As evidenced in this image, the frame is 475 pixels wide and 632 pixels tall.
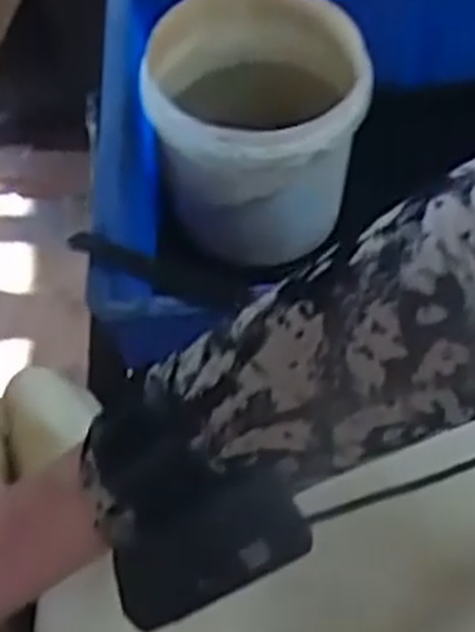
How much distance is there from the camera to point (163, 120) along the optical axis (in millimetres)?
670

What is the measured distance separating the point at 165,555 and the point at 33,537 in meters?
0.059

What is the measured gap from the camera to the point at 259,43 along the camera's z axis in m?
0.774

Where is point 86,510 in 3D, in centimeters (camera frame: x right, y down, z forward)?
(-5.9, 7.5, 36.2)

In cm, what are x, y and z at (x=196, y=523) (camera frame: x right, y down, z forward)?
(-1.5, 7.7, 34.4)

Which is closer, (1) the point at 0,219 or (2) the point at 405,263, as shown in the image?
(2) the point at 405,263

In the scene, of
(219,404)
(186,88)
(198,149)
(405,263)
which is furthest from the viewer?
(186,88)

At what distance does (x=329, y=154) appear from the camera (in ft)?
2.195

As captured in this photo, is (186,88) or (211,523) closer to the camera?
(211,523)

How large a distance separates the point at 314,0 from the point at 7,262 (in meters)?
0.979

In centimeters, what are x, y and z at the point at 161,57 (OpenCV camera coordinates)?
(-5.8, -19.8, 75.8)

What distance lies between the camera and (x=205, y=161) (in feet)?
2.227

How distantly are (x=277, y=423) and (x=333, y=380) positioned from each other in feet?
0.092

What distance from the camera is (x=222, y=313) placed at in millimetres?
599

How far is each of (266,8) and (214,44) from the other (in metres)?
0.048

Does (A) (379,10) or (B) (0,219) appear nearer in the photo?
(A) (379,10)

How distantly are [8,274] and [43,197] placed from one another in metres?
0.168

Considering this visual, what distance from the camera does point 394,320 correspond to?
0.317 m

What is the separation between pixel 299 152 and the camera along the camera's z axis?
66.0cm

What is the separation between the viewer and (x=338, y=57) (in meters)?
0.789

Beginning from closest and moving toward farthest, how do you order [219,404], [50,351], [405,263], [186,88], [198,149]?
[405,263] → [219,404] → [198,149] → [186,88] → [50,351]

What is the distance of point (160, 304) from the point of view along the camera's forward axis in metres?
0.601

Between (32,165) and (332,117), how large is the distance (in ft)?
3.586
